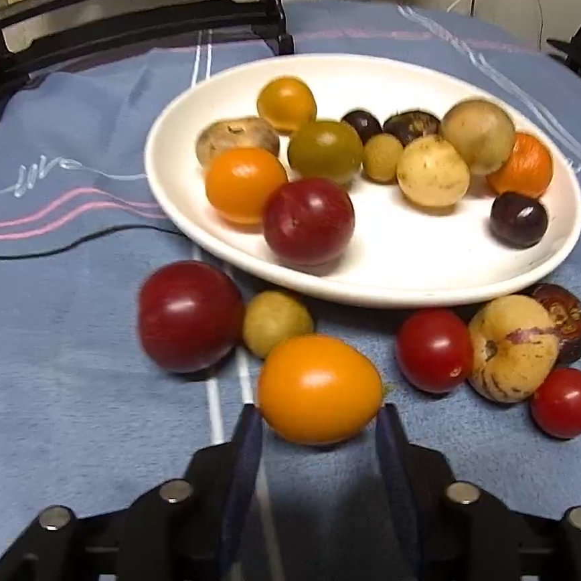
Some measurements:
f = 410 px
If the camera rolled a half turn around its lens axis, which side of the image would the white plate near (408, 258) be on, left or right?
left

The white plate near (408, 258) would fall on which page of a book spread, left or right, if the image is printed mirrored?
left

